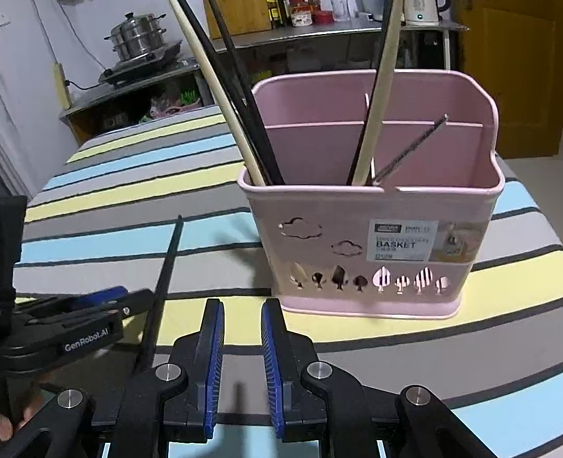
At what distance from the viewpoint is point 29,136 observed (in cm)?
102.0

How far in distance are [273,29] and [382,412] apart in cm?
159.5

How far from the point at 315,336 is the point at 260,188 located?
11.2 cm

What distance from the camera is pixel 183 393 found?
0.071 meters

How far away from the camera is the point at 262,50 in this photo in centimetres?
137.5

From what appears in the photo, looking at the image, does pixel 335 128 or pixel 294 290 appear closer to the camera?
pixel 335 128

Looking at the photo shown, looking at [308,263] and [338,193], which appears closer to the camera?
[338,193]

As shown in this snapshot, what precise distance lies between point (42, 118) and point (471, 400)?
1604 mm

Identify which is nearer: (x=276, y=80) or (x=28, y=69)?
(x=276, y=80)

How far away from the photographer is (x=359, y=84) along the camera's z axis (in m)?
0.200

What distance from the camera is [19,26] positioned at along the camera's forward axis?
33.09 inches

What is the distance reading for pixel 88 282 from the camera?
11.40 inches

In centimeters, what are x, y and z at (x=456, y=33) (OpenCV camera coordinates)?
(79.8, -84.0, 106.1)

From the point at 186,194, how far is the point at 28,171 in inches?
47.56

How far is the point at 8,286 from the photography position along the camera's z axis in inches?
4.93

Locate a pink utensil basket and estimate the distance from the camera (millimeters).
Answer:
(372, 238), 169 millimeters

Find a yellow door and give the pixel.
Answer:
[504, 9]

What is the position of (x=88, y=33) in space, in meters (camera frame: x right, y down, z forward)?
(-1.053, -1.127, 1.323)

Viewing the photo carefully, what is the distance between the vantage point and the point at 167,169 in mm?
438
